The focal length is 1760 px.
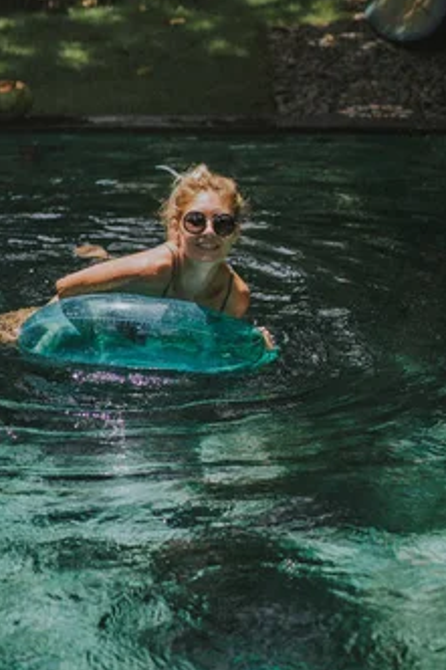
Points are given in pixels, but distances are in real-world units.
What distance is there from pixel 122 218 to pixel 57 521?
152 inches

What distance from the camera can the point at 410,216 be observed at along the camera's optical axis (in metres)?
8.58

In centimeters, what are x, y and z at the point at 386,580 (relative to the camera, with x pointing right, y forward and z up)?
(41, 443, -61)

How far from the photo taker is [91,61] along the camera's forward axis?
12512 mm

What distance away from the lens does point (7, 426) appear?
18.1 ft

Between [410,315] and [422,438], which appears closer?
[422,438]

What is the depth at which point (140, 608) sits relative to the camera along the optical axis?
4.24 m

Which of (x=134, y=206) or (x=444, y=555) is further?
(x=134, y=206)

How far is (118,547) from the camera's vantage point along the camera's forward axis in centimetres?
461

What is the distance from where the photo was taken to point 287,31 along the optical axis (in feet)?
45.0

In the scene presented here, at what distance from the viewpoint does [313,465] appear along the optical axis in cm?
524

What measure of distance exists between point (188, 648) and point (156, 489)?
1032 millimetres

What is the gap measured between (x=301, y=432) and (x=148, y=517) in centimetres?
84

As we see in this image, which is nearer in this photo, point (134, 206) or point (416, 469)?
point (416, 469)

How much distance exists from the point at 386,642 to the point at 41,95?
7.89 meters

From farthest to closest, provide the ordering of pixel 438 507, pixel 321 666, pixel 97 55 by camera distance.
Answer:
1. pixel 97 55
2. pixel 438 507
3. pixel 321 666

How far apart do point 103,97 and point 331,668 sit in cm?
793

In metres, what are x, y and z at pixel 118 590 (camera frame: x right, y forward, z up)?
(-0.26, 4.34, -0.63)

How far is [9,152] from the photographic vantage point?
10.0m

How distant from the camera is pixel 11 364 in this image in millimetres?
6100

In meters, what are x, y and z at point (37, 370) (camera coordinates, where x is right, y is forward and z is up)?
(-0.64, 6.02, -0.12)

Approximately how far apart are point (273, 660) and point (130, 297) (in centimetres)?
208

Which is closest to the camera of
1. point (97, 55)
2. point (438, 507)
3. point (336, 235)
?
point (438, 507)
